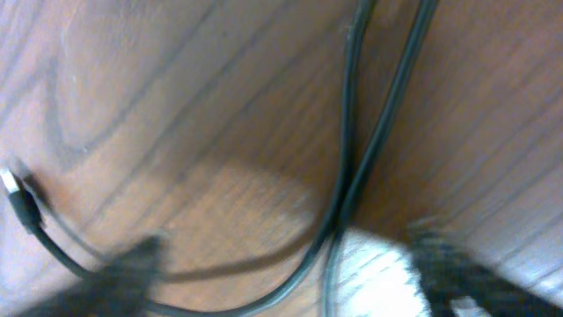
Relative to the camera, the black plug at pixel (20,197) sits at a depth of 154 mm.
